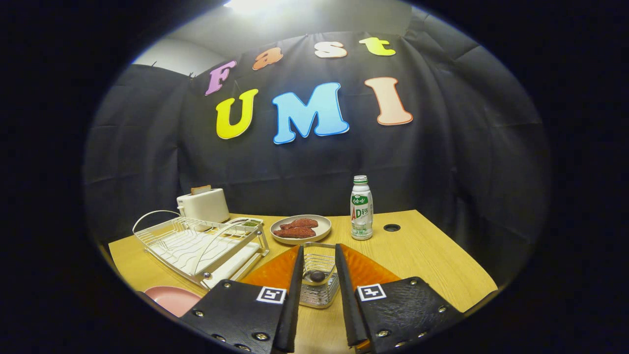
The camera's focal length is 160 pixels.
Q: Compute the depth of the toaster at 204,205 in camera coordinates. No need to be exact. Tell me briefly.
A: About 51 centimetres.
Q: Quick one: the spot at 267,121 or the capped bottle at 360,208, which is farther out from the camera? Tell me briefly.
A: Probably the spot at 267,121.
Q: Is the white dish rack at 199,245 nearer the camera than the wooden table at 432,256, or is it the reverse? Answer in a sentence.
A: I'd say the wooden table.
